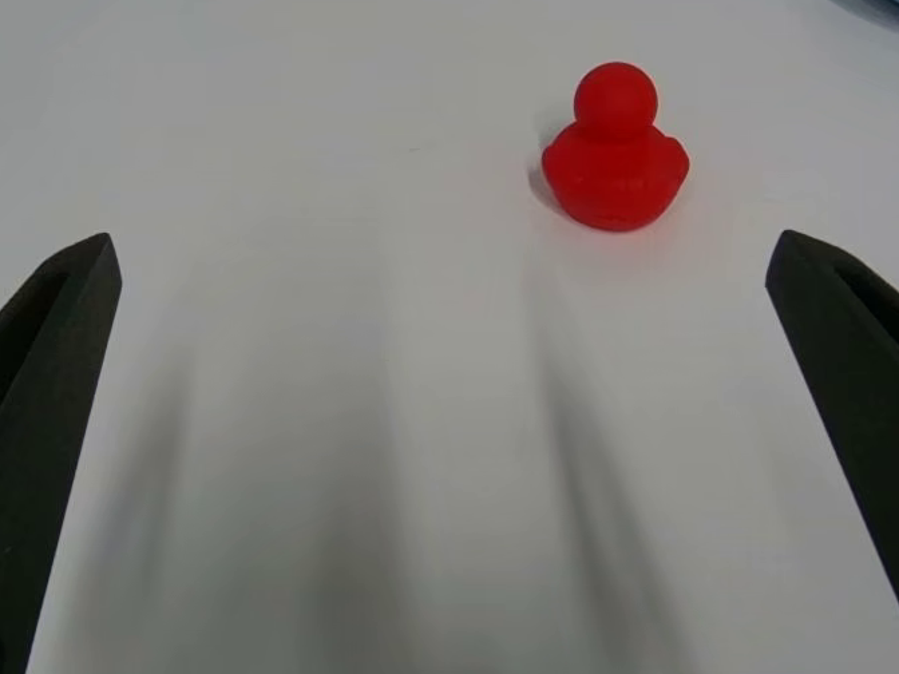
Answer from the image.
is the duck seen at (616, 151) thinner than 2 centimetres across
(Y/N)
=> N
